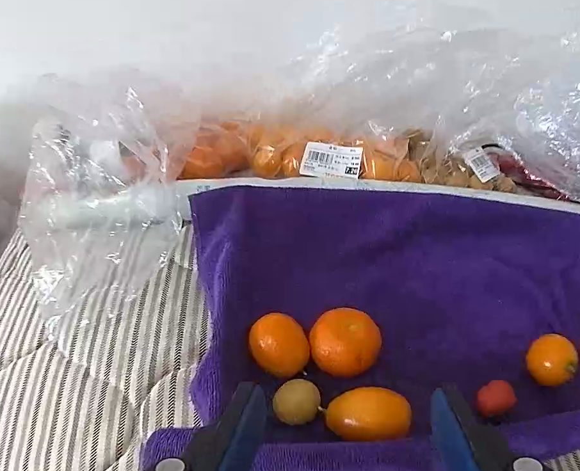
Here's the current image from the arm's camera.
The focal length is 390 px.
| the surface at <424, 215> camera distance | 30.3 cm |
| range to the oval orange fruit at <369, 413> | 16.8 cm |
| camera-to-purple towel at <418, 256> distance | 29.3 cm |
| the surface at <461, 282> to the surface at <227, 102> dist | 29.9 cm |
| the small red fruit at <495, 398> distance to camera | 18.1 cm |
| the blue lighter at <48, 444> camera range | not in the image |
